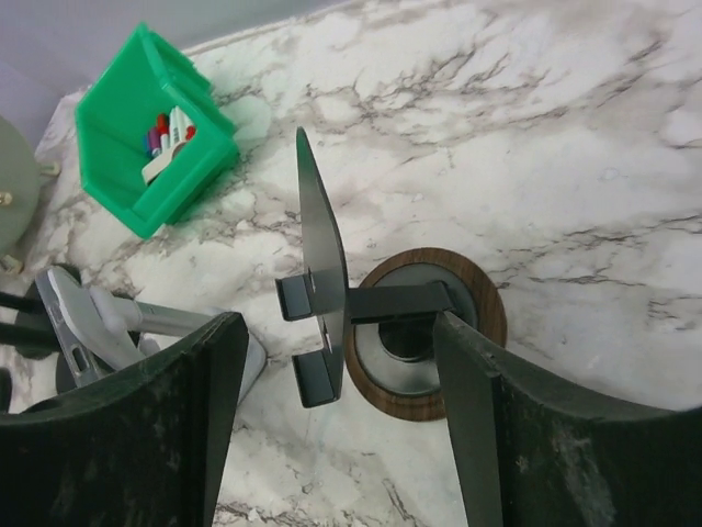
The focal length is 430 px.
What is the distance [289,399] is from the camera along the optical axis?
270 mm

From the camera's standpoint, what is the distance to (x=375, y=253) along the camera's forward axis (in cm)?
27.0

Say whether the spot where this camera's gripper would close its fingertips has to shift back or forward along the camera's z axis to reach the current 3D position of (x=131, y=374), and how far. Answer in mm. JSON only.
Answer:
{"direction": "back", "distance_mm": 60}

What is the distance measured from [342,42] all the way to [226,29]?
0.194m

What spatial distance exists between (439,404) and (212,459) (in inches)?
4.95

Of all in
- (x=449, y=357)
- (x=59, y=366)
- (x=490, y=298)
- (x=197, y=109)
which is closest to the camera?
(x=449, y=357)

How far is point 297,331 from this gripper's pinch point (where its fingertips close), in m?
0.140

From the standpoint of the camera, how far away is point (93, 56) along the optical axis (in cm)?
63.5

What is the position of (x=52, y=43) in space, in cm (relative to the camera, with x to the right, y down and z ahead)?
(-45.0, -33.2, 63.3)

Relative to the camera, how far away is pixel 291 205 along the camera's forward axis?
0.328 meters

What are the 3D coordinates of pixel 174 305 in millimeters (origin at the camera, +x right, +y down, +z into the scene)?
(-154, 34, 368)

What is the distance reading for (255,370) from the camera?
0.286m

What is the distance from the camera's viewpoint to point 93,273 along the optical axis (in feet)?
1.546

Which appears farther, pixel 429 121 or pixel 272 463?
pixel 429 121

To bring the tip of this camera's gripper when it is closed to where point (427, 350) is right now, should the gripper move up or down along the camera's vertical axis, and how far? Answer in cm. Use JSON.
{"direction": "down", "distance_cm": 2.3}

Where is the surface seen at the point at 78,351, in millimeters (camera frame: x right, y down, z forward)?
(-133, 41, 205)

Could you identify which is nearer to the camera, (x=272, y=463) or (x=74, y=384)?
(x=272, y=463)

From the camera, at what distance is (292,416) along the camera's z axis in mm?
263

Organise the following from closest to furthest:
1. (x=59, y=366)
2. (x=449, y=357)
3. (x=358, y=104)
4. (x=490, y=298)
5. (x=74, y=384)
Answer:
(x=449, y=357), (x=490, y=298), (x=358, y=104), (x=74, y=384), (x=59, y=366)

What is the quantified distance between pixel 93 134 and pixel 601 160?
0.442m

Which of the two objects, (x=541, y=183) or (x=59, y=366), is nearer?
(x=541, y=183)

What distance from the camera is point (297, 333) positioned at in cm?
28.3

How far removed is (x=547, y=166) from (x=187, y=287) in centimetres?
29.2

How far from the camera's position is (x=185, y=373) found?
97 mm

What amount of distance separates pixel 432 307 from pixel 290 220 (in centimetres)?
15.7

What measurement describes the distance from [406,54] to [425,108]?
0.190ft

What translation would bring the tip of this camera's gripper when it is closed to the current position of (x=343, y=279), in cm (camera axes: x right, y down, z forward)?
(0.3, -1.6, -3.4)
